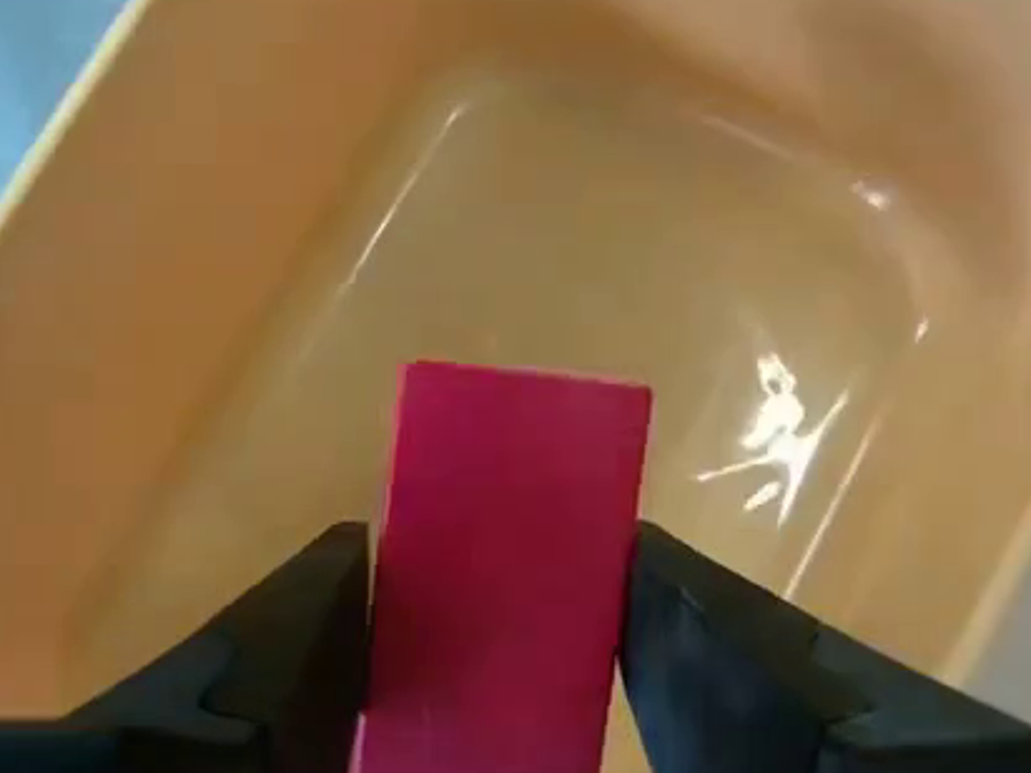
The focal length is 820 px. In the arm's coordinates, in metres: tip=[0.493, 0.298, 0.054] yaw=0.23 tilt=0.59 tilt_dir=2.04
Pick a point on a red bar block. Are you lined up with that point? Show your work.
Red bar block: pixel (520, 442)
Where the gripper would land: (496, 563)
Gap right in the picture ≈ 0.004 m
Gap up in the picture ≈ 0.012 m
Picture right, in the arm's axes = (cos(yaw), sin(yaw)) = (cos(0.23), sin(0.23)) = (0.974, 0.228)
Picture up, in the arm's axes = (-sin(yaw), cos(yaw)) = (-0.228, 0.974)
Move = gap right × picture right + gap up × picture up = 0.004 × (0.974, 0.228) + 0.012 × (-0.228, 0.974) = (0.001, 0.013) m
New position = tip + move = (0.493, 0.298) + (0.001, 0.013) = (0.494, 0.311) m
Length of the move = √(0.001² + 0.013²) = 0.013 m
Lined up (within 0.02 m)? 0.013 < 0.02, so yes
